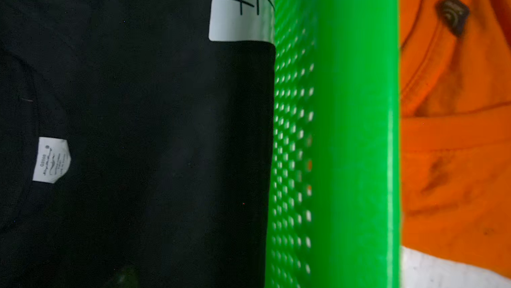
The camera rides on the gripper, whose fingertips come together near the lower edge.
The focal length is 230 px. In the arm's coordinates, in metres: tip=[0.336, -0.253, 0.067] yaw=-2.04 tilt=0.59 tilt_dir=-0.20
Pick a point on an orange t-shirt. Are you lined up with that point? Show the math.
Orange t-shirt: at (485, 83)
Going straight down, the gripper lands at: (256, 251)
Offset right in the picture ≈ 0.124 m
Offset up in the picture ≈ 0.085 m
Picture right, in the arm's axes = (cos(yaw), sin(yaw)) = (cos(-2.04), sin(-2.04)) = (-0.452, -0.892)
Picture up, in the arm's axes = (-sin(yaw), cos(yaw)) = (0.892, -0.452)
Move = offset right × picture right + offset up × picture up = 0.124 × (-0.452, -0.892) + 0.085 × (0.892, -0.452) = (0.020, -0.149) m
Target = tip + move = (0.336, -0.253) + (0.020, -0.149) = (0.356, -0.402) m
Distance to move = √(0.020² + (-0.149)²) = 0.150 m
Lined up (within 0.02 m)? 0.150 ≥ 0.02, so no
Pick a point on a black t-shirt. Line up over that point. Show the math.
Black t-shirt: at (72, 51)
Going straight down, the gripper lands at: (256, 251)
Offset right in the picture ≈ -0.127 m
Offset up in the picture ≈ 0.123 m
Picture right, in the arm's axes = (cos(yaw), sin(yaw)) = (cos(-2.04), sin(-2.04)) = (-0.452, -0.892)
Picture up, in the arm's axes = (-sin(yaw), cos(yaw)) = (0.892, -0.452)
Move = offset right × picture right + offset up × picture up = -0.127 × (-0.452, -0.892) + 0.123 × (0.892, -0.452) = (0.167, 0.058) m
Target = tip + move = (0.336, -0.253) + (0.167, 0.058) = (0.503, -0.195) m
Distance to move = √(0.167² + 0.058²) = 0.177 m
Lined up already (within 0.02 m)? 0.177 ≥ 0.02, so no
